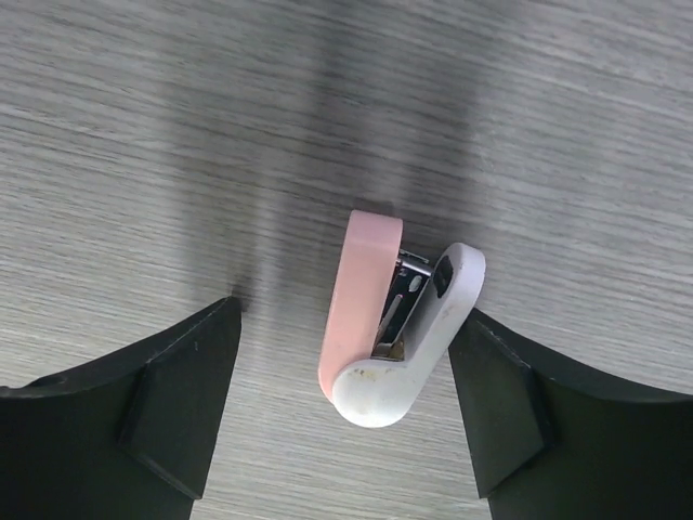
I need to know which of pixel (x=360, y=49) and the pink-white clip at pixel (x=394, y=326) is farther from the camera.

The pink-white clip at pixel (x=394, y=326) is the more distant one.

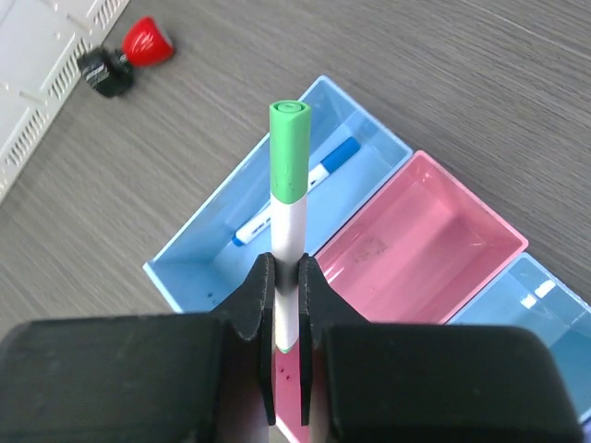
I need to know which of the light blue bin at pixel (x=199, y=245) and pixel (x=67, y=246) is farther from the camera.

Pixel (x=67, y=246) is the more distant one.

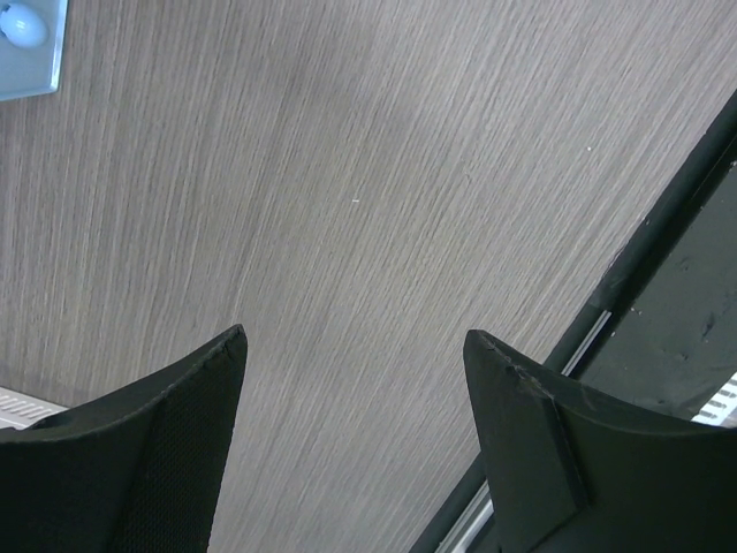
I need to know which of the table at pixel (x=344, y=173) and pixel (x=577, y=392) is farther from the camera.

The table at pixel (x=344, y=173) is the more distant one.

